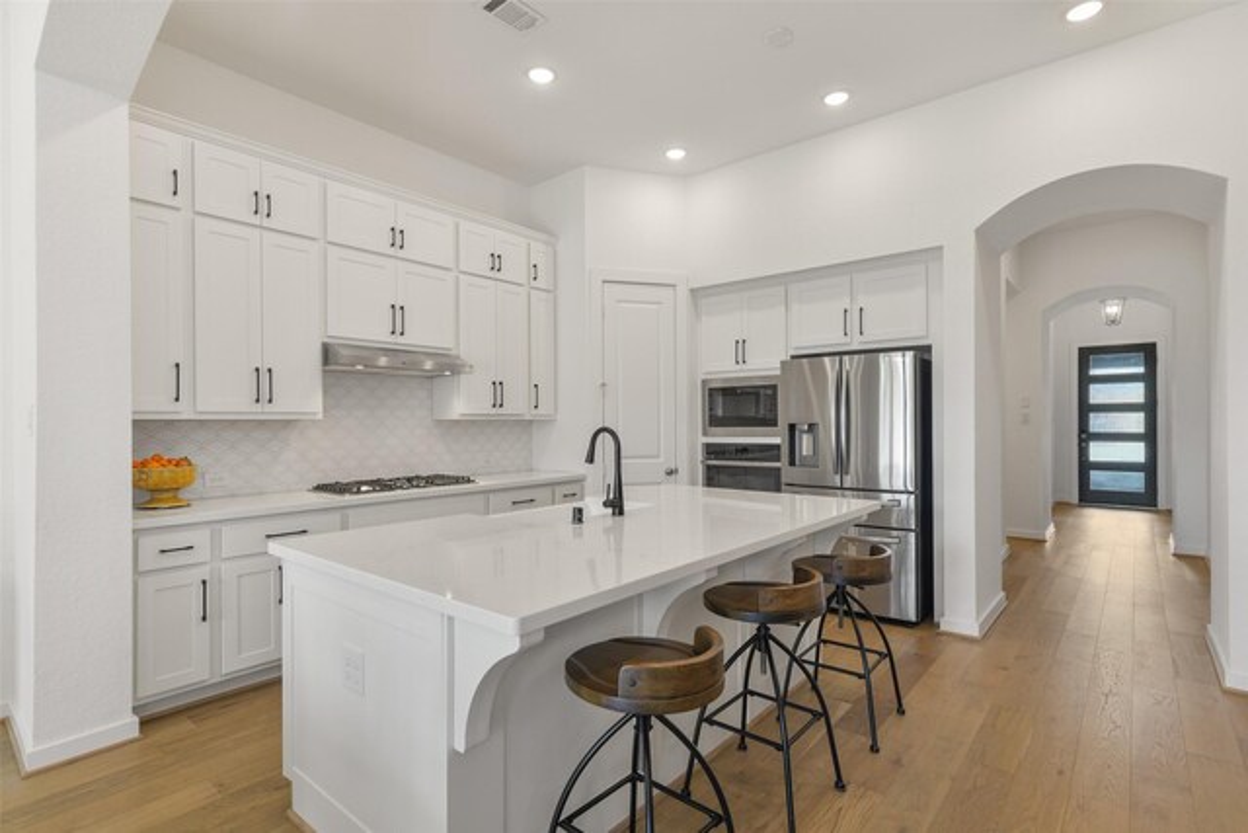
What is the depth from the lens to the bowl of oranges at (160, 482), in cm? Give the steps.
Edge pixels: (132, 480), (196, 480)
Actual span parallel to the image plane ≈ 28.8 cm
Apparent span = 196 - 132 = 64 px
Focal length ≈ 650 px
Distance = focal length * actual span / apparent span = 650 * 28.8 / 64 = 292.5 cm
